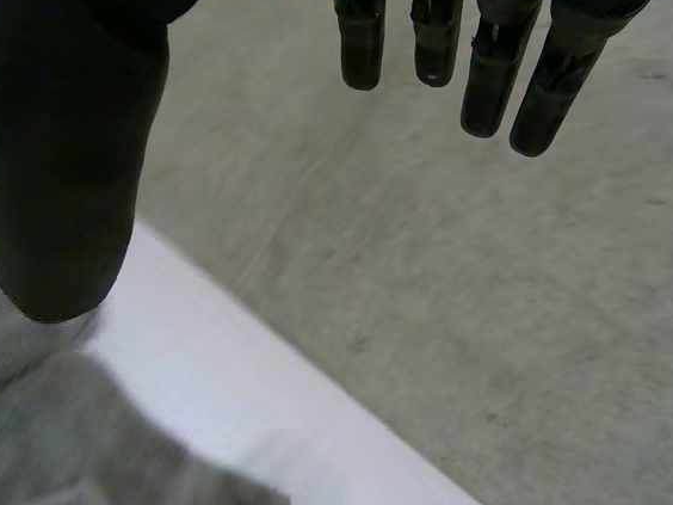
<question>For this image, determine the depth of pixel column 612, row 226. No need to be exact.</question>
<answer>22 inches</answer>
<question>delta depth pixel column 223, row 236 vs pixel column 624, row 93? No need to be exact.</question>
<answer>7 inches</answer>
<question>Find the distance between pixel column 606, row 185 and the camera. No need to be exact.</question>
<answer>22 inches</answer>
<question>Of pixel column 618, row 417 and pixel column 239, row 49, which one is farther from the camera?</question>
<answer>Pixel column 239, row 49</answer>
